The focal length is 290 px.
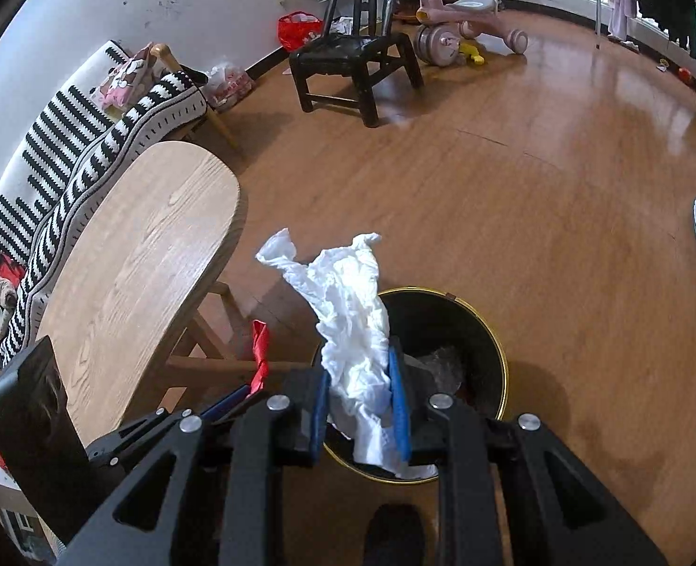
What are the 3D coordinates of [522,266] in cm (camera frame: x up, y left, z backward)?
(3.6, -39.7, -57.1)

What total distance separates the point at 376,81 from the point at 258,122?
69.0 centimetres

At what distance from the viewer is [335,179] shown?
0.862 metres

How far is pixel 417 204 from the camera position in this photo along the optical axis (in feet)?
2.388

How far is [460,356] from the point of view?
1.475 feet

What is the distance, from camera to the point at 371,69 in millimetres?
892

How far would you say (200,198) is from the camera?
0.914ft

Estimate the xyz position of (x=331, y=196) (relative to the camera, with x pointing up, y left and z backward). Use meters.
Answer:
(0.258, 0.050, -0.835)

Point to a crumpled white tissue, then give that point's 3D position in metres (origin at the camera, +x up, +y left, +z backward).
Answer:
(345,294), at (-0.005, 0.001, -0.122)

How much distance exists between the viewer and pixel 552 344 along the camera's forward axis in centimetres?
48.2

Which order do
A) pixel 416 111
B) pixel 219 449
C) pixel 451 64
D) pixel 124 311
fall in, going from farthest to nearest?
pixel 451 64, pixel 416 111, pixel 124 311, pixel 219 449

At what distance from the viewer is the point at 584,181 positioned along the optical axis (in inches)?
23.38

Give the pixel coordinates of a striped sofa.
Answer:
(76, 138)

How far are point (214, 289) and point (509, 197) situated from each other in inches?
33.60

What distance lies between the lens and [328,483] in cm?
50.7

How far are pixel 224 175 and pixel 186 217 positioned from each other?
6.2 cm

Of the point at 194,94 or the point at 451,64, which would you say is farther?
the point at 451,64

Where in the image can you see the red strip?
(260, 355)

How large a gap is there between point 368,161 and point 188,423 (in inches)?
35.55

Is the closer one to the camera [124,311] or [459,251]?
[124,311]
